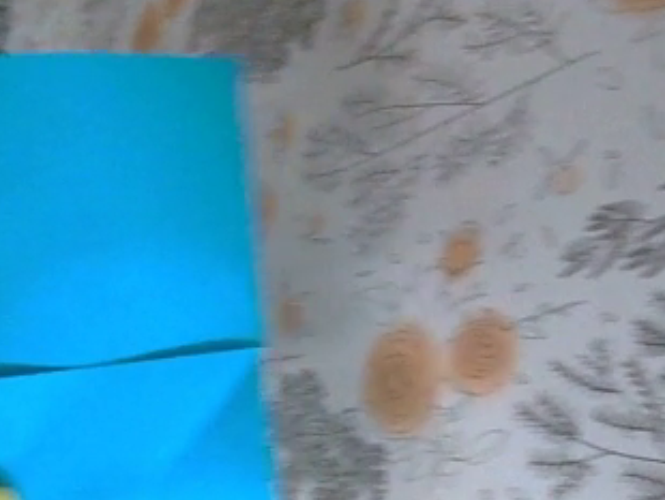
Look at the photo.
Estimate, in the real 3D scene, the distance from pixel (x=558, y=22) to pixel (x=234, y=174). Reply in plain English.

11.9 centimeters or so.

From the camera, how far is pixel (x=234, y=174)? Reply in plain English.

It's about 28.0 centimeters away.

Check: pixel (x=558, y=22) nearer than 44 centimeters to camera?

Yes

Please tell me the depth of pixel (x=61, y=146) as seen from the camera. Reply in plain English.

I'd say 26.7 centimeters.

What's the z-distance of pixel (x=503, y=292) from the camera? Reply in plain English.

Somewhere near 27.8 centimeters.

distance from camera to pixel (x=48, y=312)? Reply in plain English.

Its depth is about 25.6 centimeters.

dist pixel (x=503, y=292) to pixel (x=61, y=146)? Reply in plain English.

Roughly 14.7 centimeters in a straight line.

